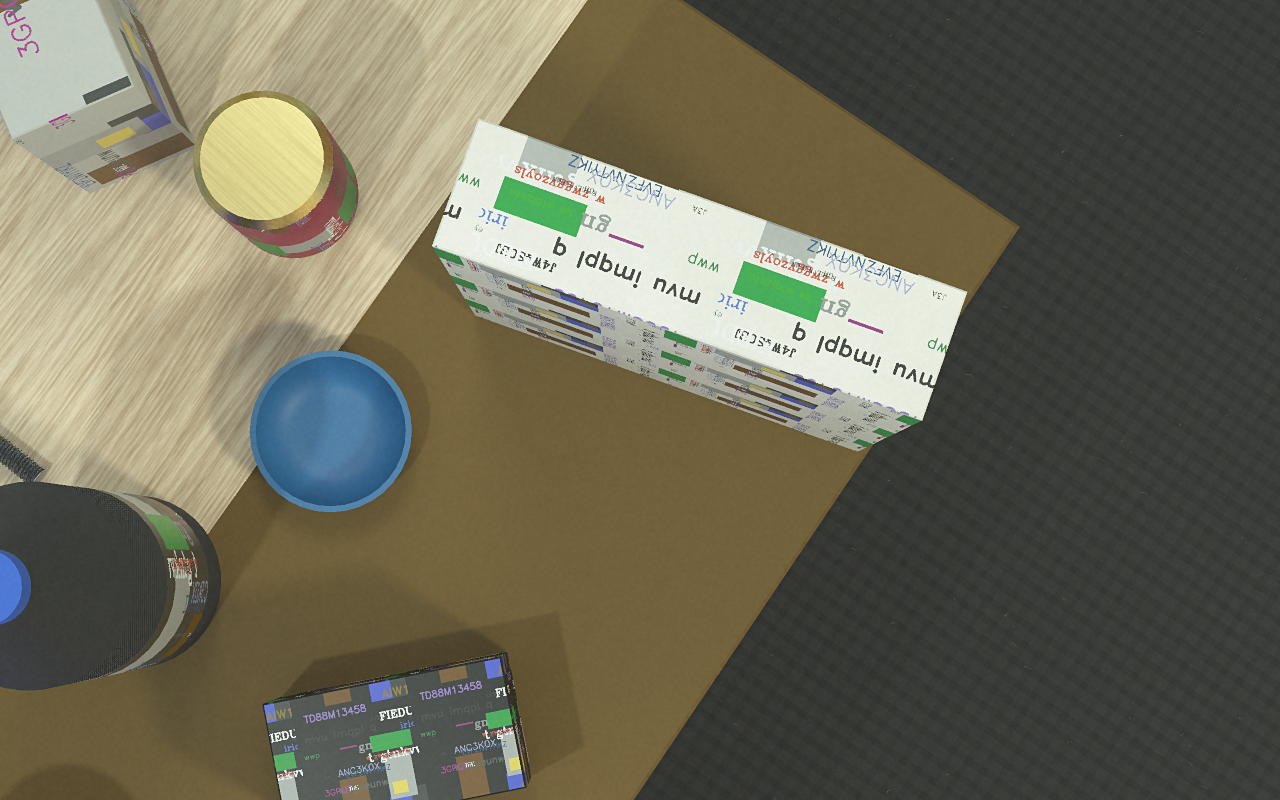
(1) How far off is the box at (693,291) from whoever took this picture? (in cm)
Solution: 103.6 centimetres or so.
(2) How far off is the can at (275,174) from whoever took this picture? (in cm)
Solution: 121.1 centimetres or so.
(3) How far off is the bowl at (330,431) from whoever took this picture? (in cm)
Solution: 132.1 centimetres or so.
